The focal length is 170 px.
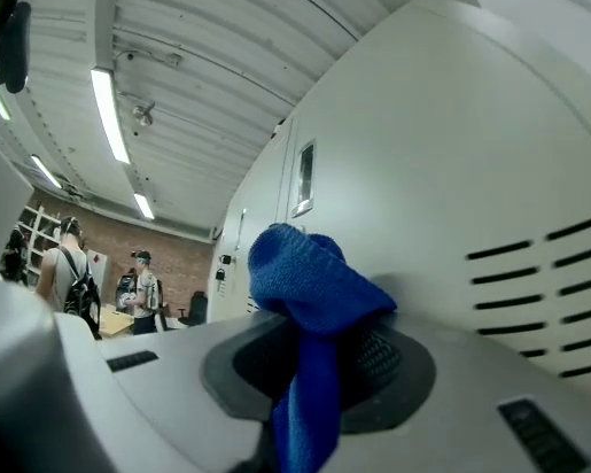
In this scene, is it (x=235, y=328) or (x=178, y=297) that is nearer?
(x=235, y=328)

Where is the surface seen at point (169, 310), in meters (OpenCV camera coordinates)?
(-3.563, 2.093, 4.266)

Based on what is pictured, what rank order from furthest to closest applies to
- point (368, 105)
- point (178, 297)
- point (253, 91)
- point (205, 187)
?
point (178, 297)
point (205, 187)
point (253, 91)
point (368, 105)

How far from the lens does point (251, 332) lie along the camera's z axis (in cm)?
7.3

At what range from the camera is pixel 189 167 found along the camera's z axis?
2262mm

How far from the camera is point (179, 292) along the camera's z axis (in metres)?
4.552

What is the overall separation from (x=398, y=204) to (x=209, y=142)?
2.291 meters

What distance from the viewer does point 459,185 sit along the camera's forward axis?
0.201 ft

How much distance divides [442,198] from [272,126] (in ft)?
6.045

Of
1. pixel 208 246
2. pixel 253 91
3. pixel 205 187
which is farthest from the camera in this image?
pixel 208 246

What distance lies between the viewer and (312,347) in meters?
0.087

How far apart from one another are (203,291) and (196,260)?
3.098ft

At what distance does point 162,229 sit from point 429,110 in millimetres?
5724

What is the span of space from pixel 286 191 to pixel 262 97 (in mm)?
1514

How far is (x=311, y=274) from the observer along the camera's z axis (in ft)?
0.248

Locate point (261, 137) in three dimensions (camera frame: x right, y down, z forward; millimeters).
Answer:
(-394, -1056, 1695)

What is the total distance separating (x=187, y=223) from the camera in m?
4.831

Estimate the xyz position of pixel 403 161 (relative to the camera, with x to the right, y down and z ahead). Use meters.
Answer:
(0.069, -0.048, 0.092)

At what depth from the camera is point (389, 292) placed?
87mm

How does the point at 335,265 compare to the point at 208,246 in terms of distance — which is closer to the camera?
the point at 335,265

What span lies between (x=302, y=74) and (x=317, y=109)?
50.60 inches

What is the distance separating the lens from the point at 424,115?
80 mm

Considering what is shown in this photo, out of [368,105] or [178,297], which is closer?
[368,105]
